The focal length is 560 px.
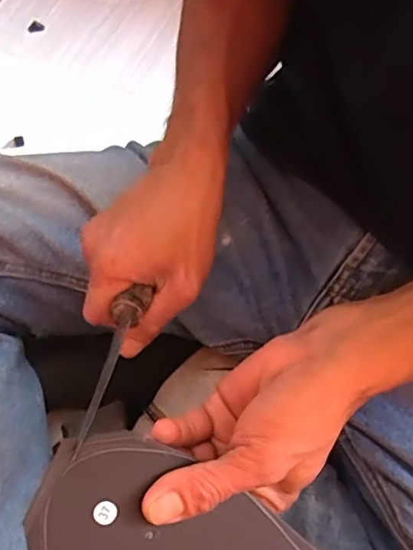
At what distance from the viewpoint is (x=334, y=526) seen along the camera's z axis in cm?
36.2

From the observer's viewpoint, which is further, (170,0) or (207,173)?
(170,0)

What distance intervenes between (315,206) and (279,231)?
0.115 feet

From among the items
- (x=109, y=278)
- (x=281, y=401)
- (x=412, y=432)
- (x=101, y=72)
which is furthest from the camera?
(x=101, y=72)

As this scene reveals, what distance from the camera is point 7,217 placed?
39.3 cm

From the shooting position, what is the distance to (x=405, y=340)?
28.1 centimetres

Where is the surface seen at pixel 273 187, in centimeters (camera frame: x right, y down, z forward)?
(5.0, -6.3, 43.7)

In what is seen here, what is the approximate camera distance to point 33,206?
16.00 inches

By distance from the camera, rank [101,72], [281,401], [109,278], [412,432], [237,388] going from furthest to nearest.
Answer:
[101,72]
[412,432]
[109,278]
[237,388]
[281,401]

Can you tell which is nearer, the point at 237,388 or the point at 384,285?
the point at 237,388

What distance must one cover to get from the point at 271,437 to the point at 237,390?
0.047 m

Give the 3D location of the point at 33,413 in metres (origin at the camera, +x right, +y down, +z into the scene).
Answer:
(-0.128, 0.103, 0.403)

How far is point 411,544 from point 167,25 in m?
0.688

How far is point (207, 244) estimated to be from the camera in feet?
1.144

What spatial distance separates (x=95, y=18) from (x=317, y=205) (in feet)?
1.689

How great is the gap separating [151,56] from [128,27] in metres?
0.055

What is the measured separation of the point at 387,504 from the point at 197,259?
19.8 centimetres

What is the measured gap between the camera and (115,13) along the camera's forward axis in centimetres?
79.1

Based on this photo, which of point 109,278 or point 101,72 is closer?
point 109,278

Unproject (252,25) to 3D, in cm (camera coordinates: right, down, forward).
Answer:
(2.9, -15.5, 38.5)

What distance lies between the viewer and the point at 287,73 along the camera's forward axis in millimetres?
401

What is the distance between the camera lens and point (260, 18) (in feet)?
1.270

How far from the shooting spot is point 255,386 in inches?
11.20
